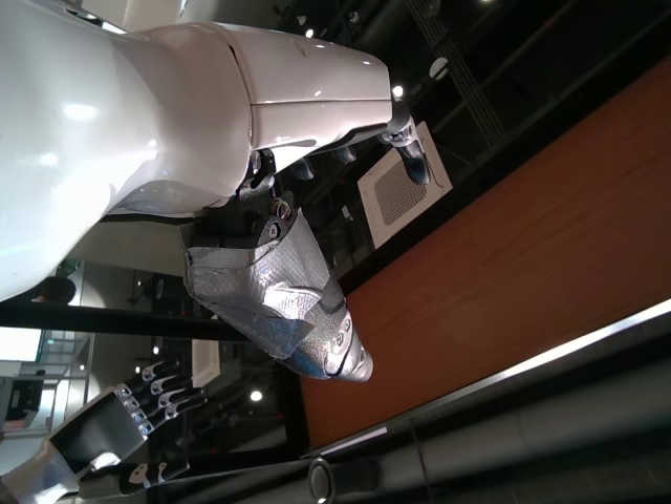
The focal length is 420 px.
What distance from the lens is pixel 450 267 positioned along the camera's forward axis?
0.69m

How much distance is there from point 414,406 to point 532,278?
0.945 feet

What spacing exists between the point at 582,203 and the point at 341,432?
1.928 ft

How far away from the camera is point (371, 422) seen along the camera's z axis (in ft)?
2.49

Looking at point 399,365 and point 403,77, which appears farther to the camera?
point 403,77

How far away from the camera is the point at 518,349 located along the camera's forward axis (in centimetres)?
58.3

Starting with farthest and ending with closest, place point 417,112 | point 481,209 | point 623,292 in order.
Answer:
point 417,112 → point 481,209 → point 623,292

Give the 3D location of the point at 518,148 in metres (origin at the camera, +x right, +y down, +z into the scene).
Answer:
(0.256, -0.153, 0.614)

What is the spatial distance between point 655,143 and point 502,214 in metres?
0.21

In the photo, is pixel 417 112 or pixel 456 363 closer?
pixel 456 363

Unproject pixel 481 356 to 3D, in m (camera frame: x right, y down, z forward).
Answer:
(0.204, 0.156, 0.621)

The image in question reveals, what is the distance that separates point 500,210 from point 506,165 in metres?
0.07

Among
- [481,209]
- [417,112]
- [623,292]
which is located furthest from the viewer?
[417,112]

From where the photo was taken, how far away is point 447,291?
688 millimetres

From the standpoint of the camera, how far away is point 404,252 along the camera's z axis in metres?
0.77

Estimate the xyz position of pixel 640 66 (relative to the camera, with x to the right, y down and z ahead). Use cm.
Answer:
(36.7, -23.1, 51.5)

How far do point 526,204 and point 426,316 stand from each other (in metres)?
0.24

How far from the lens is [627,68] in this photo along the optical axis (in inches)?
20.50

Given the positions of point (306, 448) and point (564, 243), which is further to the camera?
point (306, 448)

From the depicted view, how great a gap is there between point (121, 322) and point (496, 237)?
66.7 cm

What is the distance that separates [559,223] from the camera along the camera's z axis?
0.57 metres

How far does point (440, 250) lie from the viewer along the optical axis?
0.71 m

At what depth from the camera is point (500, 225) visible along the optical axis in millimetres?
634
